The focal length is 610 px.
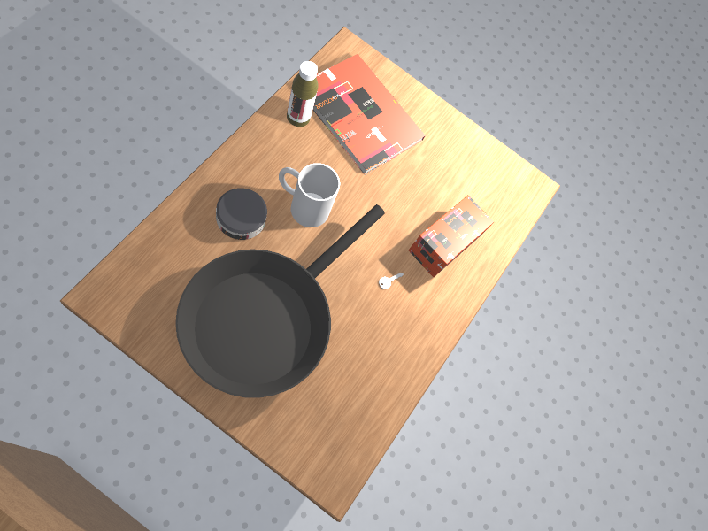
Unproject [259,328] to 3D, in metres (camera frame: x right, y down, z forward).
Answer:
(-0.153, 0.103, 0.994)

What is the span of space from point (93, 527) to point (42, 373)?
736mm

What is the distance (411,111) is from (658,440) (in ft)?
4.621

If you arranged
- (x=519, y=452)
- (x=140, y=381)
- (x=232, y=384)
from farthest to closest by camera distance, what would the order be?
(x=519, y=452) > (x=140, y=381) > (x=232, y=384)

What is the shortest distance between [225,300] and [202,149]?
1.091 meters

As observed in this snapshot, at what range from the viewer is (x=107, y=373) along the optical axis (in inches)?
65.51

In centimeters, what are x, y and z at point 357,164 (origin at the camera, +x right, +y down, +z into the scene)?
(0.6, -19.0, 114.6)

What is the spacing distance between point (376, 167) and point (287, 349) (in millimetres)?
388

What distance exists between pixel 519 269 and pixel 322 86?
113.2 cm

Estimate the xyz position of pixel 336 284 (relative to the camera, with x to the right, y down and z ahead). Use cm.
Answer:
(-3.0, 3.3, 105.3)

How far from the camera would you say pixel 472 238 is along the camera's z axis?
1.061 metres

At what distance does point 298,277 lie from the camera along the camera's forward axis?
1014 mm

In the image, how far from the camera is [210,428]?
5.474 feet

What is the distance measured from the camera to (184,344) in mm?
927

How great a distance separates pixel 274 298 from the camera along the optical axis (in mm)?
1017

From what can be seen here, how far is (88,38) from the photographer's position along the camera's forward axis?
201.8 centimetres

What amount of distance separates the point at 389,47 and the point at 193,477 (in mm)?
1619

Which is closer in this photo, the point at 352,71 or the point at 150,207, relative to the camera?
the point at 352,71

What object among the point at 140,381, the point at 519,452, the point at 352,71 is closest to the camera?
the point at 352,71

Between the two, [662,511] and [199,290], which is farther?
[662,511]

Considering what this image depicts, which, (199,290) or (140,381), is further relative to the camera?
(140,381)

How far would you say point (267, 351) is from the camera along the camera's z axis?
98.3 centimetres

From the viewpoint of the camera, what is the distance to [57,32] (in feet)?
6.567
